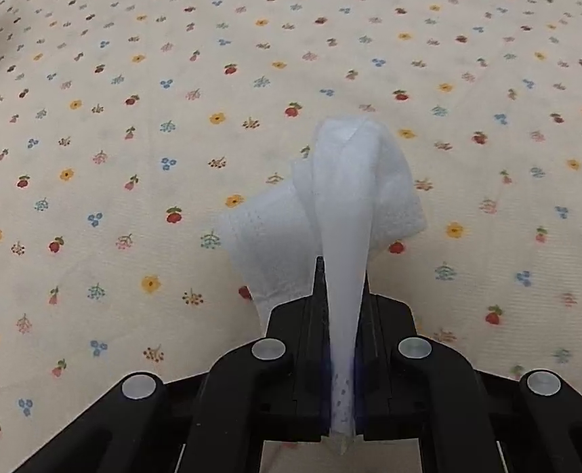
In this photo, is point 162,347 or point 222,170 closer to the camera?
point 162,347

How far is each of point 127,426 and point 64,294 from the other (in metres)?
0.111

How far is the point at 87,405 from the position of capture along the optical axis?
13.0cm

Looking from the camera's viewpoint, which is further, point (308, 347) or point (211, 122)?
point (211, 122)

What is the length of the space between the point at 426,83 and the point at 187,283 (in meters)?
0.155

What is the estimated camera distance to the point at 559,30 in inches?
8.94

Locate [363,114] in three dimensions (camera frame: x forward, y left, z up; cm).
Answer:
(18.8, -3.4, 5.7)

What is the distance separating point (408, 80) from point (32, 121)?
0.709ft

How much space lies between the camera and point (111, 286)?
0.153 metres

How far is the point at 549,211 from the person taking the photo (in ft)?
0.519

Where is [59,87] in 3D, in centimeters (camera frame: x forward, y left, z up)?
(21.6, 14.5, 8.4)

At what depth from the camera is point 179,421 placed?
7.3cm

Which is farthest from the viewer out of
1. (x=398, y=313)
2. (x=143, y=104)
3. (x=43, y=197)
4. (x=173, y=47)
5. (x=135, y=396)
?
(x=173, y=47)

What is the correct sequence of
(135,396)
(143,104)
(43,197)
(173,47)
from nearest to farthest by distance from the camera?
(135,396), (43,197), (143,104), (173,47)

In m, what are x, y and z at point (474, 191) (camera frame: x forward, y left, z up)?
(0.165, -0.078, 0.018)

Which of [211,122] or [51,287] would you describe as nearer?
[51,287]

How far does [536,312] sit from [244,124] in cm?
15.2

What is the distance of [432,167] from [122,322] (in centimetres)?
14.3

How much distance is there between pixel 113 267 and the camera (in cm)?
15.7

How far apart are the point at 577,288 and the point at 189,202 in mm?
164

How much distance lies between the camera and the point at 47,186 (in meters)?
0.179

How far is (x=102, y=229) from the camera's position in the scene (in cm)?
16.6

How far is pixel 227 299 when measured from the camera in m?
0.149
